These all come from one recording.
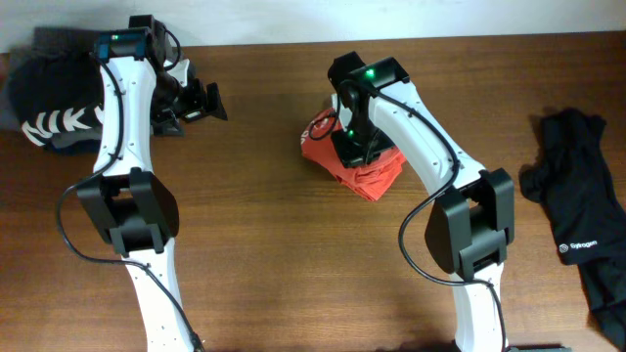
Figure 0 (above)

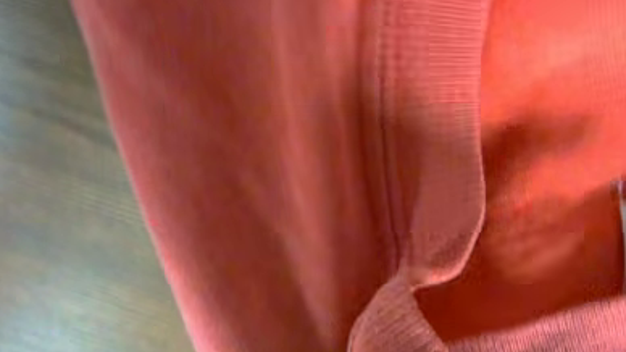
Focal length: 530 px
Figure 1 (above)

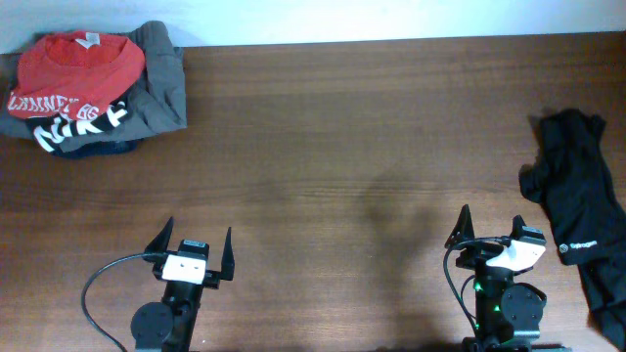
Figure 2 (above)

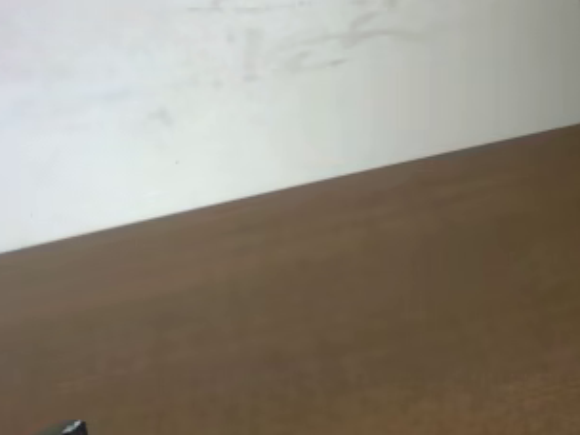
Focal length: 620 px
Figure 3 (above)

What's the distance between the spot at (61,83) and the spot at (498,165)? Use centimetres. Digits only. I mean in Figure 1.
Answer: 14.7
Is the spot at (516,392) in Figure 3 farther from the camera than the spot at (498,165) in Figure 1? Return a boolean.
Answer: true
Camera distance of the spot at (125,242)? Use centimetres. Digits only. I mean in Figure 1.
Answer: 21.2
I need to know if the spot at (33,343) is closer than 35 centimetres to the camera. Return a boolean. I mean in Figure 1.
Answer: true
